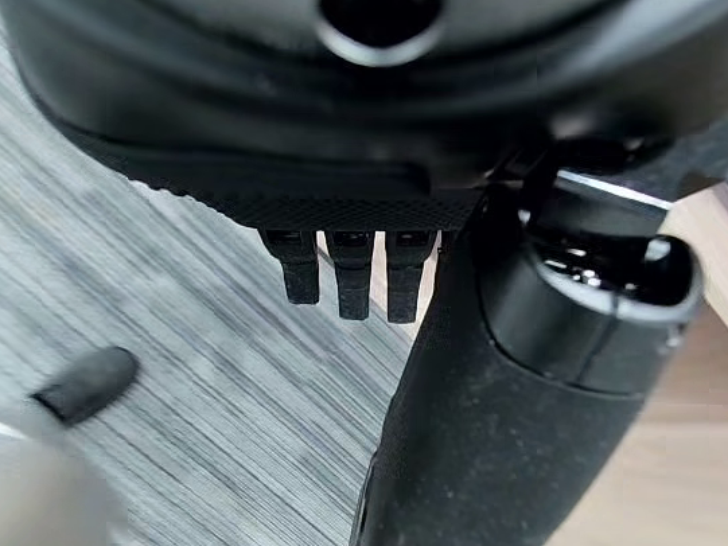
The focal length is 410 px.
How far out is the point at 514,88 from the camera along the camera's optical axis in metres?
0.044

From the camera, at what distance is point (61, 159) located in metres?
0.537

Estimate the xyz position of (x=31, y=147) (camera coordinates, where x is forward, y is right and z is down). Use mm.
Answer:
(529, -406, -153)

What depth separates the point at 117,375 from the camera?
1.667 feet

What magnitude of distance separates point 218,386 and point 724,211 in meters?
0.576

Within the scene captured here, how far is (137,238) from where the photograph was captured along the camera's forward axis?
21.76 inches

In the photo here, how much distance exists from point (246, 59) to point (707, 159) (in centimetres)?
5.6

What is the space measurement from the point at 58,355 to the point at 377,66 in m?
0.602

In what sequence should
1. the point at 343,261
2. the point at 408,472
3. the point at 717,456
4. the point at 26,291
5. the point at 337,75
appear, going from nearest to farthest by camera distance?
the point at 337,75 < the point at 408,472 < the point at 343,261 < the point at 717,456 < the point at 26,291

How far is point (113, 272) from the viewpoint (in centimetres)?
53.7

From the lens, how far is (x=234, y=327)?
57.6 cm

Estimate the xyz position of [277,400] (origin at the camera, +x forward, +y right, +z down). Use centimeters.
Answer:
(57.9, -12.3, 18.3)

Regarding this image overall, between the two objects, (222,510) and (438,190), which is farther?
(222,510)

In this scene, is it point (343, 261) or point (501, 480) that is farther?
point (343, 261)

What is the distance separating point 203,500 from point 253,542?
8.9cm

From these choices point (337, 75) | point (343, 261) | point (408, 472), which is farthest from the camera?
point (343, 261)

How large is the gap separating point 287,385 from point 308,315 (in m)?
0.107

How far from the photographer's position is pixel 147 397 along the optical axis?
1.729 ft

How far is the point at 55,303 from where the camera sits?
51.2 cm

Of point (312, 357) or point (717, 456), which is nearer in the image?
point (717, 456)

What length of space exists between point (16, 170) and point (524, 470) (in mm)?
656

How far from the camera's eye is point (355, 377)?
0.624 metres

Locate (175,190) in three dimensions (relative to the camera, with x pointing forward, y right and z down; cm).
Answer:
(6.6, -2.9, -1.3)
